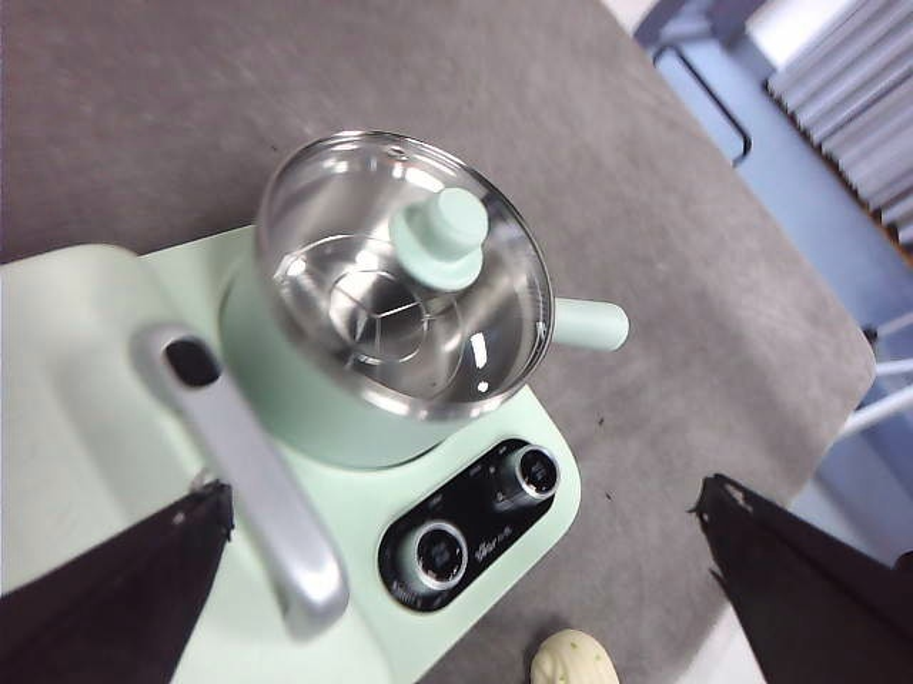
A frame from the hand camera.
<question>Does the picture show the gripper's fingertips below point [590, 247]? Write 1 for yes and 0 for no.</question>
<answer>1</answer>
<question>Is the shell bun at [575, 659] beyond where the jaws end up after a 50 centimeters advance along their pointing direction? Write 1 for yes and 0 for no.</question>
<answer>0</answer>
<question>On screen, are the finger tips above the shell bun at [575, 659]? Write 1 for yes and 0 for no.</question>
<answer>1</answer>
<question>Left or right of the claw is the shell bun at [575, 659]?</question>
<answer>right</answer>
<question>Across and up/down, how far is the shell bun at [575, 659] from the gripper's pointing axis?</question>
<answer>right by 6.7 centimeters; down by 25.7 centimeters</answer>
